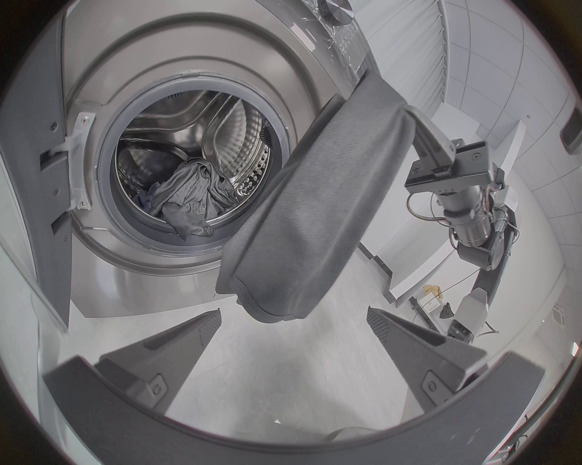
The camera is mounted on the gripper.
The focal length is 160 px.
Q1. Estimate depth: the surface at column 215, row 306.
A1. Along the camera's viewing axis, the surface at column 215, row 306 is 52.7 centimeters out.

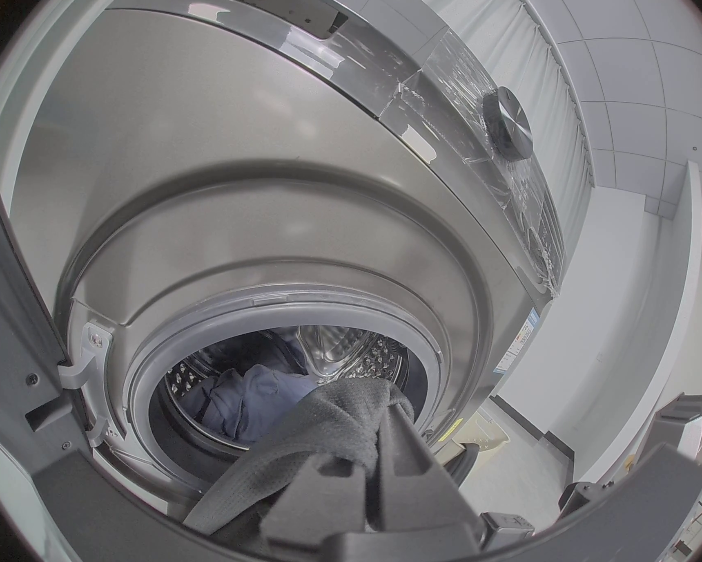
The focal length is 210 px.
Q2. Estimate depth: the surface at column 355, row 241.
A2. Along the camera's viewing axis, the surface at column 355, row 241 is 13.0 centimeters out.

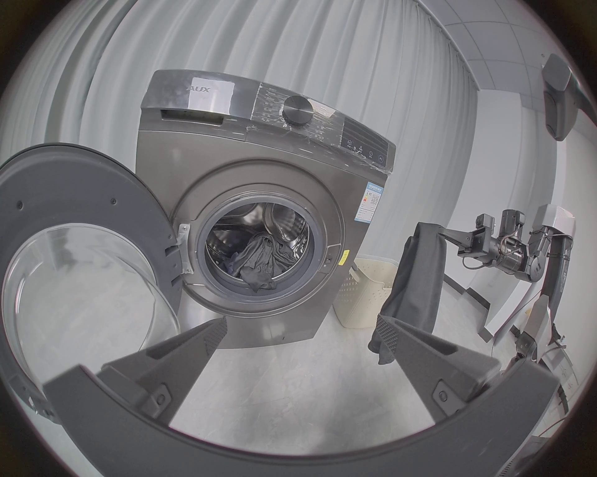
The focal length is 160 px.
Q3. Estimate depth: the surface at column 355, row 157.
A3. Along the camera's viewing axis, the surface at column 355, row 157 is 33.7 centimeters out.

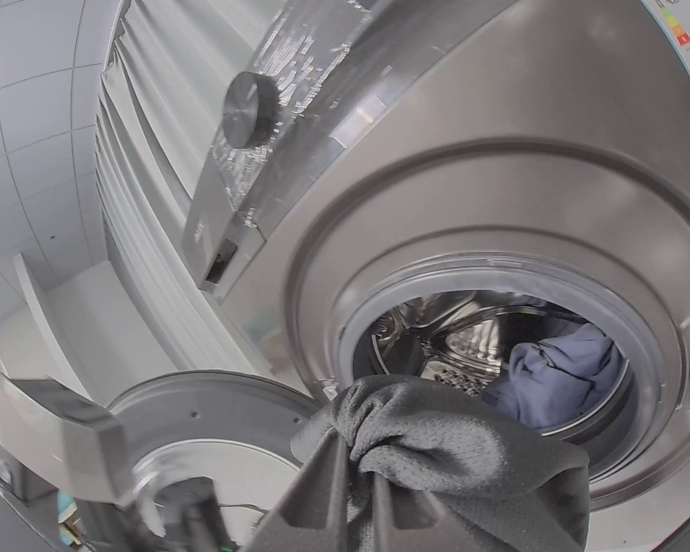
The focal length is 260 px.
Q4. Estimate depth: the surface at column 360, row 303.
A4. Along the camera's viewing axis, the surface at column 360, row 303 is 22.5 centimeters out.

